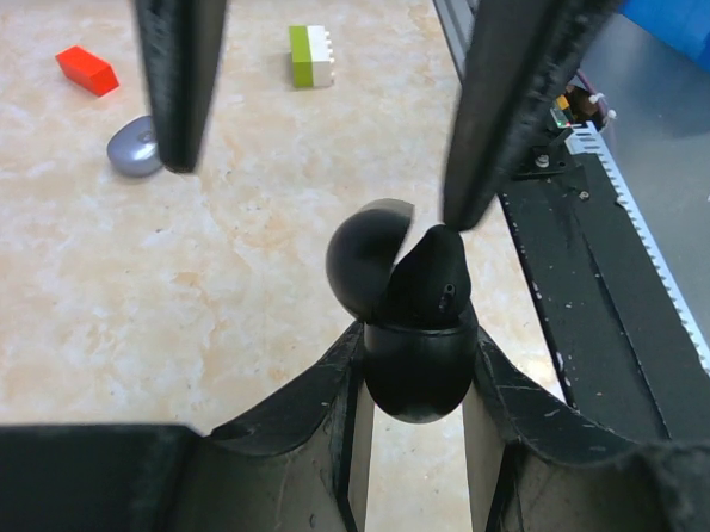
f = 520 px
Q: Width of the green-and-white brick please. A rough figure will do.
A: ~42 millimetres
